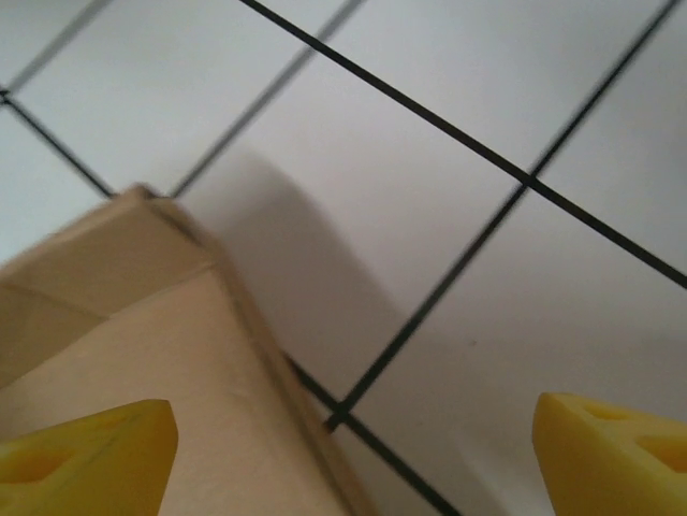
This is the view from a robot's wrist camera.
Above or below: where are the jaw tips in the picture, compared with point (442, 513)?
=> above
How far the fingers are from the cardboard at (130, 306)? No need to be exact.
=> 4 inches
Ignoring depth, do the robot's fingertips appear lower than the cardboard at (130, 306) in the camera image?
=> yes
